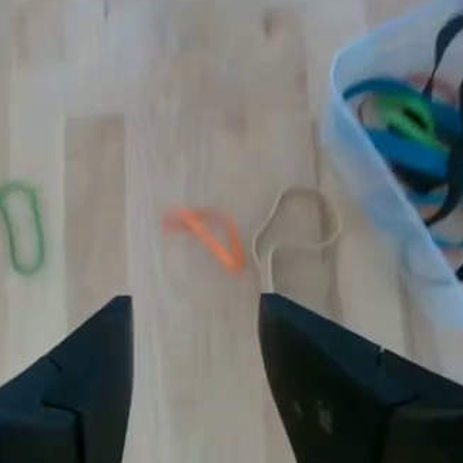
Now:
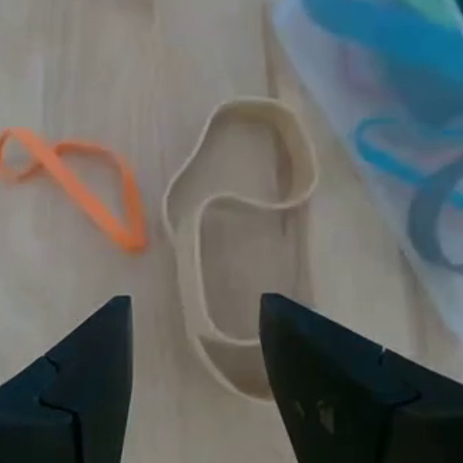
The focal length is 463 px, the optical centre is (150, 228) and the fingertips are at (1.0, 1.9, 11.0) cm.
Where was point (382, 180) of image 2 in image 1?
[383, 228]
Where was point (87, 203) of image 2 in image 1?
[211, 246]
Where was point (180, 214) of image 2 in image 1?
[262, 250]
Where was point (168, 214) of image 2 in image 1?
[256, 251]
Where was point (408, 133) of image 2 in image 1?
[399, 199]
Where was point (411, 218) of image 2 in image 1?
[402, 252]
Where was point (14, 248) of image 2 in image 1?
[173, 270]
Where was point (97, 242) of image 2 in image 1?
[216, 267]
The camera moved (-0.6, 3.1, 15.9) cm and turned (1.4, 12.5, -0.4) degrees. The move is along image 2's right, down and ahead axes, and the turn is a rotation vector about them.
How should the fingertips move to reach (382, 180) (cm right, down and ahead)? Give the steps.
In image 1: (383, 228)
Lens distortion: small
Corrected for the turn = (383, 228) rotated by (-1.4, -12.5, 0.4) degrees = (267, 240)
Parallax in x = 267 - 382 = -115 px
Pixels from centre = 267 - 150 = 117 px
Depth = (focal length * move right - pixels from centre * move ahead) / parallax = (463 * (-0.6) - 117 * 15.9) / (-115) = (-277.8 - 1860.3) / (-115) = -2138.1 / (-115) = 18.6 cm
Right of the camera = (x - centre x) * depth / focal length = (382 - 150) * 18.6 / 463 = 9.3 cm
Down from the camera = (y - centre y) * depth / focal length = (180 - 228) * 18.6 / 463 = -1.9 cm
From the fingertips = (right, down, depth) - fingertips = (9.3, -1.9, 18.6) - (1.0, 1.9, 11.0) = (8.3, -3.8, 7.6) cm
Between the fingers? no
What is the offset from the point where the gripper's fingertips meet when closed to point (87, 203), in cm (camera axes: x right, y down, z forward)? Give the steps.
In image 1: (211, 246)
Lens distortion: small
Corrected for the turn = (211, 246) rotated by (-1.4, -12.5, 0.4) degrees = (109, 257)
Parallax in y = 257 - 203 = 54 px
Pixels from centre = 257 - 228 = 29 px
Depth = (focal length * move down - pixels from centre * move ahead) / parallax = (463 * 3.1 - 29 * 15.9) / 54 = (1435.3 - 461.1) / 54 = 974.2 / 54 = 18.0 cm
Right of the camera = (x - centre x) * depth / focal length = (87 - 150) * 18.0 / 463 = -2.4 cm
Down from the camera = (y - centre y) * depth / focal length = (203 - 228) * 18.0 / 463 = -1.0 cm
From the fingertips = (right, down, depth) - fingertips = (-2.4, -1.0, 18.0) - (1.0, 1.9, 11.0) = (-3.4, -2.9, 7.0) cm
Between the fingers? no
